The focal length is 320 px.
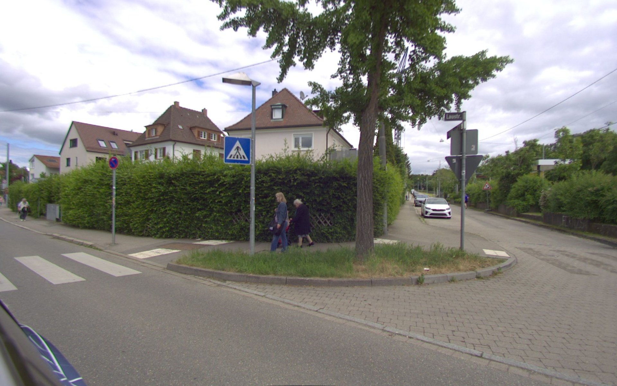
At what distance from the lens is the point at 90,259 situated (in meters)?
8.22

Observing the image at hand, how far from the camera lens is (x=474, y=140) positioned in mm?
7605

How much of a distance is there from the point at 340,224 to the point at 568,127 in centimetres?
1569

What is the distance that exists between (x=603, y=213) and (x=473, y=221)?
6.39 metres

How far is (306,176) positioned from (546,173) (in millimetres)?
22623

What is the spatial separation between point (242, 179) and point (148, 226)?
14.1 ft

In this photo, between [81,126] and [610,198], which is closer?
[610,198]

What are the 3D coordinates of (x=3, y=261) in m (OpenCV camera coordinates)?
(-7.21, 1.61, 7.71)

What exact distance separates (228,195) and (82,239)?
5696 millimetres

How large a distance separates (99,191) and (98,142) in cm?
4346

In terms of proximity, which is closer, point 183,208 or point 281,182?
point 281,182

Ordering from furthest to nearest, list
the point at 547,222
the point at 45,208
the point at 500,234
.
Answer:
the point at 45,208, the point at 547,222, the point at 500,234

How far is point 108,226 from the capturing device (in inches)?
558

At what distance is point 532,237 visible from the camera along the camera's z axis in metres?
13.2

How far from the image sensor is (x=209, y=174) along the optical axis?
1094cm

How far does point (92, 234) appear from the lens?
1337 centimetres

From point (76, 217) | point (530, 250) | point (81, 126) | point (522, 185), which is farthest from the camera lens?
point (81, 126)

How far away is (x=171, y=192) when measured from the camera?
37.7ft

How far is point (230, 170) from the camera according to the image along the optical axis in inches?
396

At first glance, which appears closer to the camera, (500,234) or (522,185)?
(500,234)

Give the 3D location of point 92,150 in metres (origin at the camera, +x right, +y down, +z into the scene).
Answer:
(-32.15, -6.16, 48.79)

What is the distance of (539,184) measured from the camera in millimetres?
23597

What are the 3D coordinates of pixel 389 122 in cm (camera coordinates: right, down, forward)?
(217, -169, 806)
